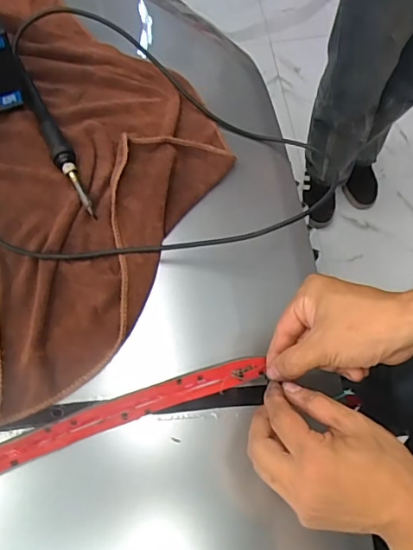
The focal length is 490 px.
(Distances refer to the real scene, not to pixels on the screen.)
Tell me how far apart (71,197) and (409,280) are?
1266mm

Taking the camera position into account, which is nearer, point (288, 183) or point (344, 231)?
point (288, 183)

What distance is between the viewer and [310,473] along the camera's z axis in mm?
346

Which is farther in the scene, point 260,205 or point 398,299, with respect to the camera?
point 260,205

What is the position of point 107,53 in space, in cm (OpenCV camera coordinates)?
(-11.5, -25.7, 58.1)

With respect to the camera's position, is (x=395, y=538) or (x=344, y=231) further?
(x=344, y=231)

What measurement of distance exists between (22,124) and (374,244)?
49.87 inches

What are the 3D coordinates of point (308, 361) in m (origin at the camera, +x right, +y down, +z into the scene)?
(0.082, 0.070, 0.393)

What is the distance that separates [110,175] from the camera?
1.656 ft

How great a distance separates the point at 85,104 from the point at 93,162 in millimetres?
81

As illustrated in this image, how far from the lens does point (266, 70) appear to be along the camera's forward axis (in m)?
1.85

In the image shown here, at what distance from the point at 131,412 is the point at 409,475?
0.727 ft

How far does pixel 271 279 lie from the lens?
2.036ft

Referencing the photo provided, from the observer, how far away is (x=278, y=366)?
0.42m

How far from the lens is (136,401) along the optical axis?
1.355ft

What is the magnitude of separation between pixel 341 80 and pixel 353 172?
1.370ft

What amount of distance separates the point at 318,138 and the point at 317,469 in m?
1.13

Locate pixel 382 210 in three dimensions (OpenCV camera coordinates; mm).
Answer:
(567, -208, 1597)

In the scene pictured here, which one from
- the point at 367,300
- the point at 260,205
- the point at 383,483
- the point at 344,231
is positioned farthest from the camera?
the point at 344,231

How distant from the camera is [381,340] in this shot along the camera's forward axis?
1.203 ft

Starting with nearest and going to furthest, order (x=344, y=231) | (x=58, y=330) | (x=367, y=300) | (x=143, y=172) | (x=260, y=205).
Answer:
1. (x=367, y=300)
2. (x=58, y=330)
3. (x=143, y=172)
4. (x=260, y=205)
5. (x=344, y=231)

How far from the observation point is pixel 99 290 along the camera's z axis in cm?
45.6

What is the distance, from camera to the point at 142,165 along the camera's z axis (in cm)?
51.5
